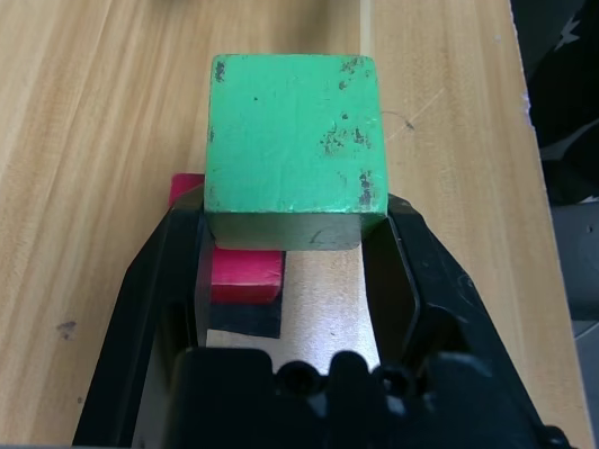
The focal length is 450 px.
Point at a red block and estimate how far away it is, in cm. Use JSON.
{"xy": [247, 275], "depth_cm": 14.4}
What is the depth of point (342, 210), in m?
0.090
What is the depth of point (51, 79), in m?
0.218
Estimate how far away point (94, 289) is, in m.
0.178
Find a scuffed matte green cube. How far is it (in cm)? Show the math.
Pixel: (296, 178)
Edge pixels: (207, 152), (383, 152)
Apparent size = 383 - 207 = 176 px
Real size ≈ 3.7 cm
Depth = focal length · real size / apparent size = 450 · 3.7 / 176 = 9.5 cm
